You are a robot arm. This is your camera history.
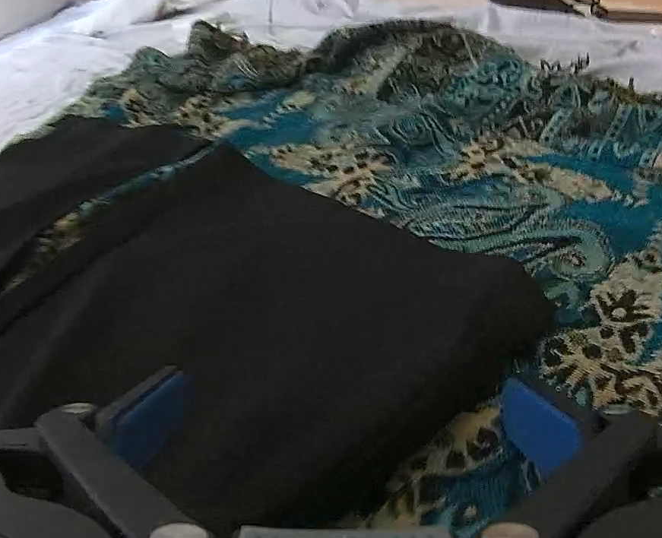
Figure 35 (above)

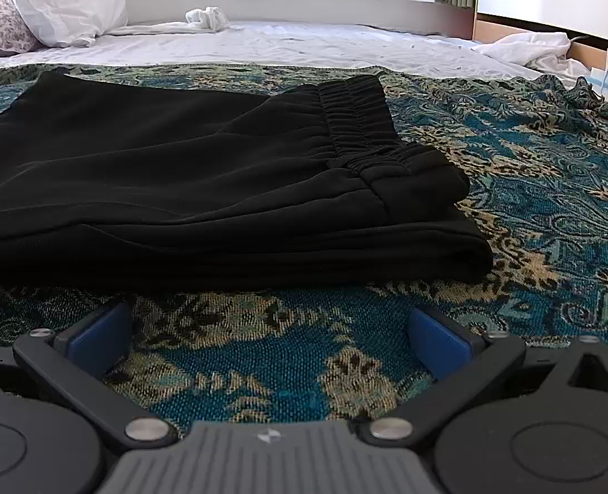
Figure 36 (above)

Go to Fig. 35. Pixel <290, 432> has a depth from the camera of 16.9 centimeters.
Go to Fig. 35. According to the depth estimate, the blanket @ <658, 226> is 20.8 centimeters from the camera.
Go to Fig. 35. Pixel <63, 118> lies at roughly 46.9 centimeters from the camera.
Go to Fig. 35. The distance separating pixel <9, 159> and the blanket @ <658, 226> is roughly 46.7 centimeters.
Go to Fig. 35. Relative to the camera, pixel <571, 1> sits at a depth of 54.1 centimeters.
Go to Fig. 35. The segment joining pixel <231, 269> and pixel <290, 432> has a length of 9.3 centimeters.
